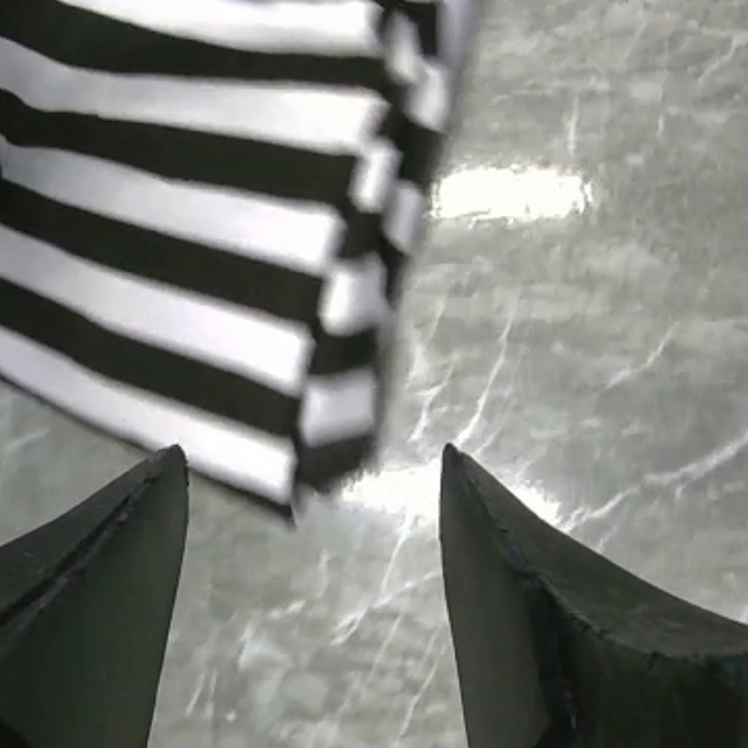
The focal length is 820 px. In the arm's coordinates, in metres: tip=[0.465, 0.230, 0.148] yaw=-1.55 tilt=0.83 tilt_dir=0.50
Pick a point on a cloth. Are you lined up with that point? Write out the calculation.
Cloth: pixel (181, 269)
Spot straight below the gripper: (511, 367)
Gap right in the picture ≈ -0.118 m
Gap up in the picture ≈ 0.030 m
Picture right, in the arm's axes = (cos(yaw), sin(yaw)) = (cos(-1.55), sin(-1.55)) = (0.021, -1.000)
Picture up, in the arm's axes = (-sin(yaw), cos(yaw)) = (1.000, 0.021)
Move = gap right × picture right + gap up × picture up = -0.118 × (0.021, -1.000) + 0.030 × (1.000, 0.021) = (0.028, 0.119) m
Target = tip + move = (0.465, 0.230) + (0.028, 0.119) = (0.493, 0.349) m
Length of the move = √(0.028² + 0.119²) = 0.122 m
Lined up (within 0.02 m)? 0.122 ≥ 0.02, so no
